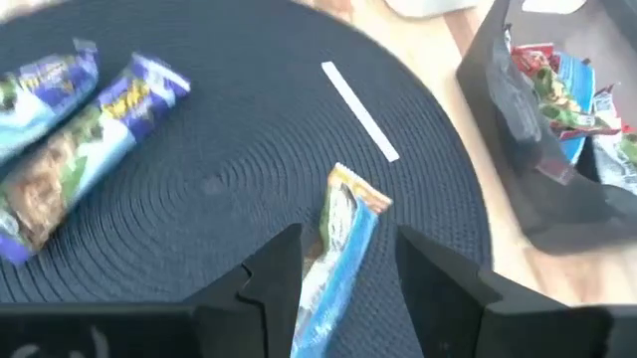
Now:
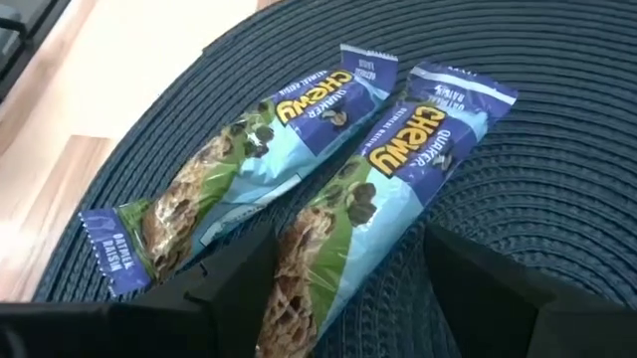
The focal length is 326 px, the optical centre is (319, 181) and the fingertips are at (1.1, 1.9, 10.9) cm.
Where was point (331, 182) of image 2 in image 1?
[73, 121]
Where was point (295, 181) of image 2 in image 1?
[37, 130]
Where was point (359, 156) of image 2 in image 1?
[93, 106]
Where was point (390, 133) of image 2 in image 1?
[115, 94]
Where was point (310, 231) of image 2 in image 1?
[60, 150]
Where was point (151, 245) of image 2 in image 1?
out of view
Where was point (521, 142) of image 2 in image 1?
[194, 114]
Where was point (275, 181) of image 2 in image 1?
[22, 130]
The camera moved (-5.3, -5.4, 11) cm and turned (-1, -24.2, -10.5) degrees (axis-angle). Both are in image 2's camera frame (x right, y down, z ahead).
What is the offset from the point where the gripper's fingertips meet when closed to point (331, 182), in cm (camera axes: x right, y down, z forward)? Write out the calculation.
Match in image 1: (73, 121)
Lens distortion: small
With the camera's turn undone = (73, 121) rotated by (1, 24.2, 10.5) degrees = (256, 101)
Disparity in y = 101 − 182 = -81 px
Pixels from centre = 101 − 181 = -80 px
Depth = (focal length × move down − pixels from centre × move ahead) / disparity = (326 × (-5.4) − (-80) × 11) / (-81) = (-1760.4 − (-880)) / (-81) = -880.4 / (-81) = 10.9 cm
Right of the camera = (x − centre x) × depth / focal length = (331 − 319) × 10.9 / 326 = 0.4 cm
Down from the camera = (y − centre y) × depth / focal length = (182 − 181) × 10.9 / 326 = 0.0 cm
From the fingertips = (right, down, depth) − fingertips = (0.4, 0.0, 10.9) − (1.1, 1.9, 10.9) = (-0.7, -1.9, 0.0) cm
Would the fingertips close on that exact spot? maybe
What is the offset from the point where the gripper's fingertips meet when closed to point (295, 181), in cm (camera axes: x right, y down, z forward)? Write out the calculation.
Match in image 1: (37, 130)
Lens distortion: small
With the camera's turn undone = (37, 130) rotated by (1, 24.2, 10.5) degrees = (231, 106)
Disparity in y = 106 − 181 = -75 px
Pixels from centre = 106 − 181 = -75 px
Depth = (focal length × move down − pixels from centre × move ahead) / disparity = (326 × (-5.4) − (-75) × 11) / (-75) = (-1760.4 − (-825)) / (-75) = -935.4 / (-75) = 12.5 cm
Right of the camera = (x − centre x) × depth / focal length = (295 − 319) × 12.5 / 326 = -0.9 cm
Down from the camera = (y − centre y) × depth / focal length = (181 − 181) × 12.5 / 326 = 0.0 cm
From the fingertips = (right, down, depth) − fingertips = (-0.9, 0.0, 12.5) − (1.1, 1.9, 10.9) = (-2.0, -1.9, 1.6) cm
Would the fingertips close on that exact spot? no
